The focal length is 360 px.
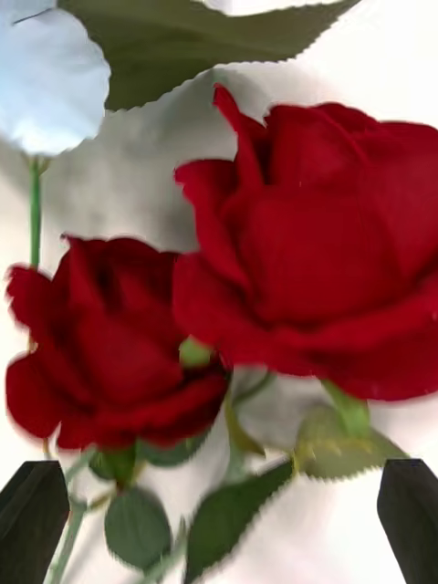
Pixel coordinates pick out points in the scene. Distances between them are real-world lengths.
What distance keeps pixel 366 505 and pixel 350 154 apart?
136 mm

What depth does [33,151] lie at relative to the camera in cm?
8.9

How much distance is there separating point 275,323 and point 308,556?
128mm

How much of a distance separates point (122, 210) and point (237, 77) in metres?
0.08

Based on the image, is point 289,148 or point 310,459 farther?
point 310,459

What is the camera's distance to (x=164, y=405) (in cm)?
11.4

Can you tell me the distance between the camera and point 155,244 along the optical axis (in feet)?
0.55

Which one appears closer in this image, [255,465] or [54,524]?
[54,524]

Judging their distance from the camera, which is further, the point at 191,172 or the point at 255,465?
the point at 255,465

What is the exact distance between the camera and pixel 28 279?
0.384 ft

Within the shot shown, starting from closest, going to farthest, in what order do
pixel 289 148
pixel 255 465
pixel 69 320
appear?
pixel 289 148 < pixel 69 320 < pixel 255 465

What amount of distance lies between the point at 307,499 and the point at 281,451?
2.3 cm

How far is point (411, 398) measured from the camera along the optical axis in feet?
0.32

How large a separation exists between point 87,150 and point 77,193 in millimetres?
22

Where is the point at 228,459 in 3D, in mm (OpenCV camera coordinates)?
(7, 77, 165)

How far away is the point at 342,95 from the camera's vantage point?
12.9 centimetres

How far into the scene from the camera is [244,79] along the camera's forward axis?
0.469 feet

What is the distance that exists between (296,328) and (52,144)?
7.5 centimetres

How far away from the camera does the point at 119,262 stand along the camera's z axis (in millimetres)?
117

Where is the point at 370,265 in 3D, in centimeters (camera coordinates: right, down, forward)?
(3.4, -0.6, 7.8)

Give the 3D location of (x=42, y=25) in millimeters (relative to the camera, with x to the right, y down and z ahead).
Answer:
(-40, -63, 83)

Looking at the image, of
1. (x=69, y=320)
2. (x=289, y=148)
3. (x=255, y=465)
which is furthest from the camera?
(x=255, y=465)

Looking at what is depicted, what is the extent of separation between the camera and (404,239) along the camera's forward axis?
2.98 inches
